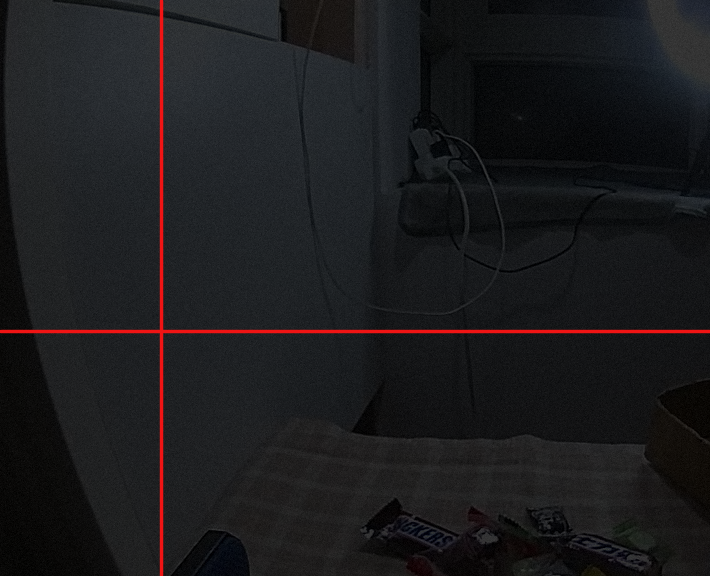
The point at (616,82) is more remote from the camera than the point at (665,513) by 1.037 m.
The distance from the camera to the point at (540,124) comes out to 1.487 m.
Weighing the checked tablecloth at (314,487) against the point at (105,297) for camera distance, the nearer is the point at (105,297).
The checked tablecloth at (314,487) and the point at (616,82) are 1.430 m apart.
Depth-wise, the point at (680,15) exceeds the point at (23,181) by 0.445 m.
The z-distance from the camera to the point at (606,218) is 0.761 m.
